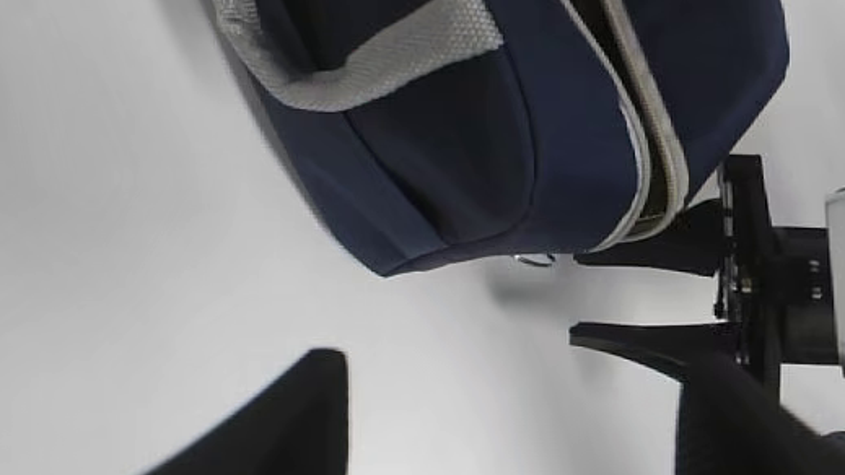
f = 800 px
Aligning the claw with the grey strap seen at (451, 28) in the gripper's frame takes 1.8 cm to the left and 4.7 cm up.
To be in line with the bag seen at (505, 61), the fingertips should slide 0.4 cm to the left.
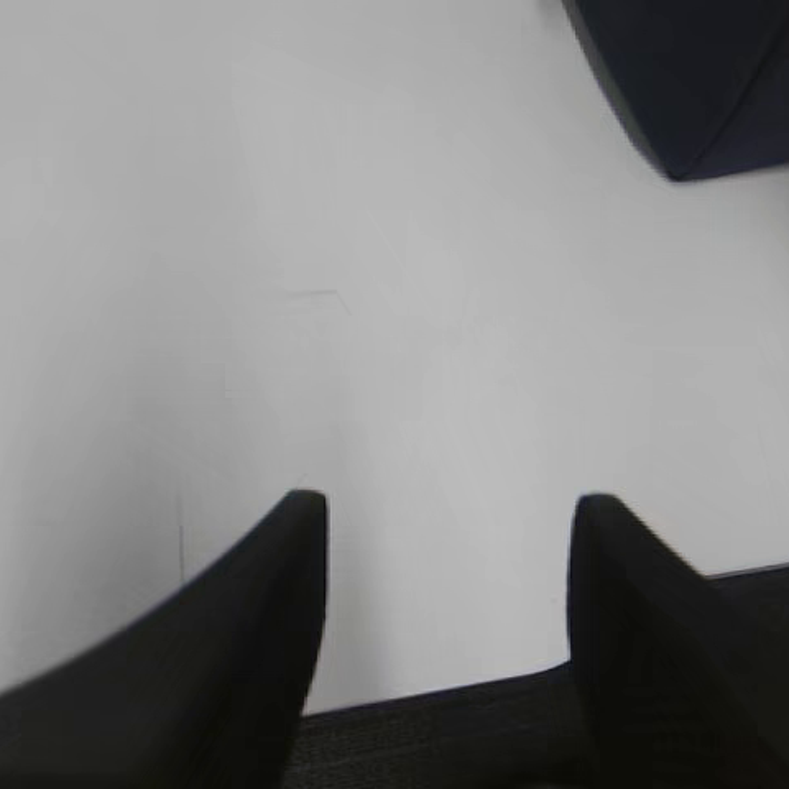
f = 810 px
Aligning the claw with the bag seen at (735, 86) in the gripper's frame takes 13.8 cm to the right and 5.8 cm up.
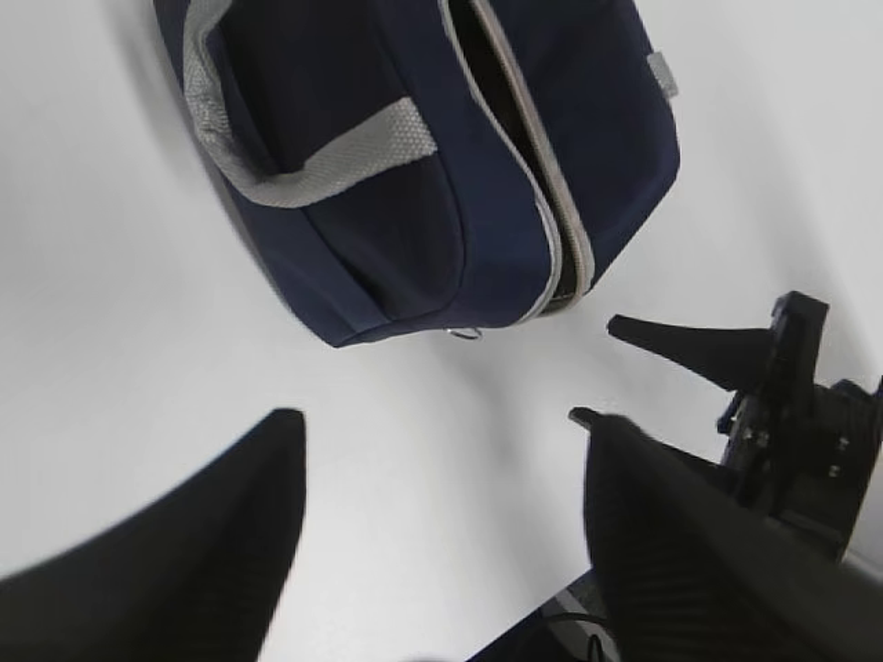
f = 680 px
Aligning the claw with the bag seen at (439, 164) in the gripper's frame takes 0.4 cm to the left and 3.9 cm up.
